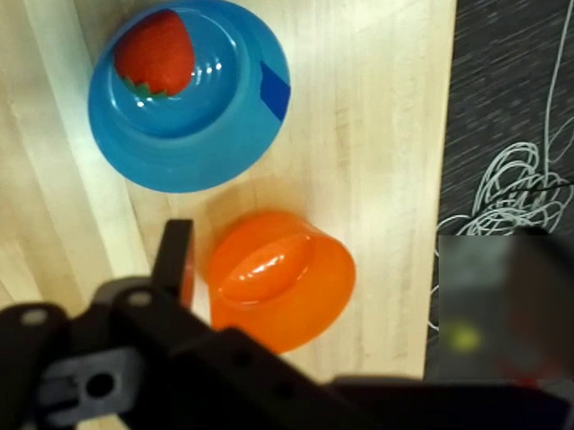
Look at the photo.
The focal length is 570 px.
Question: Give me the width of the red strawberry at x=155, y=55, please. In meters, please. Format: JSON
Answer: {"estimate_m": 0.043}

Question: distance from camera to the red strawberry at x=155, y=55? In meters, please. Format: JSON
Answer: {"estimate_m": 0.312}

